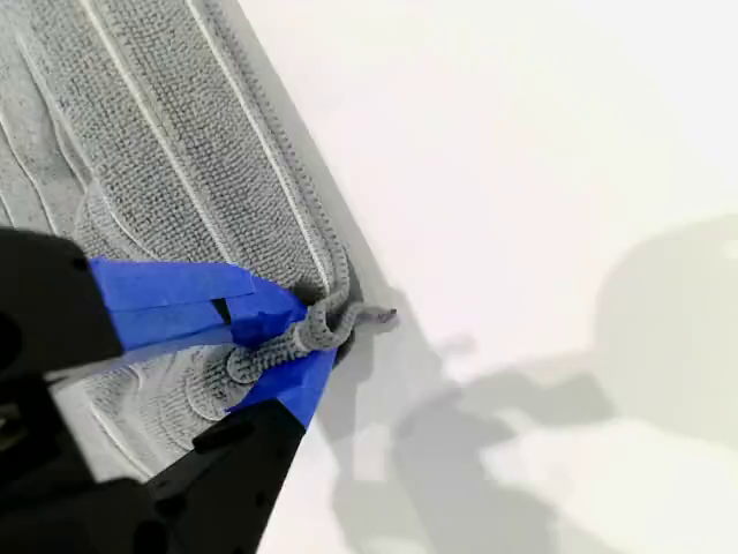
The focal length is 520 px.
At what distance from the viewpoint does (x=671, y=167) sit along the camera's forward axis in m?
0.111

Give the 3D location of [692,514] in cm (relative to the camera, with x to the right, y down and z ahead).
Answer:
(8.0, 6.0, 13.1)

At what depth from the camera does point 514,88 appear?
119 mm

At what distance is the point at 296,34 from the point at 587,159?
0.262ft

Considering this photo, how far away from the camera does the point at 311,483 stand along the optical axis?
181mm

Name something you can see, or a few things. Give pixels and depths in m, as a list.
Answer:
- towel (151, 151): 0.142 m

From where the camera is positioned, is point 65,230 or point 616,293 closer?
point 616,293

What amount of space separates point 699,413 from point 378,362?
8.2 cm

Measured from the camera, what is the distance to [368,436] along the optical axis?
0.541 ft

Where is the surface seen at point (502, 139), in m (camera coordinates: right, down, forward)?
(0.031, -0.033, 0.124)

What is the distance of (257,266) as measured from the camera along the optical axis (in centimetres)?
14.2

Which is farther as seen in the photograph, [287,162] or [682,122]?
[287,162]

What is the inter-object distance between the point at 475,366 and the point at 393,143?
64mm

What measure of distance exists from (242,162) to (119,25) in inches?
1.93

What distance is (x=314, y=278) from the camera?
140 mm

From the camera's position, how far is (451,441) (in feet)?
0.504

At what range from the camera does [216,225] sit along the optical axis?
0.142 metres
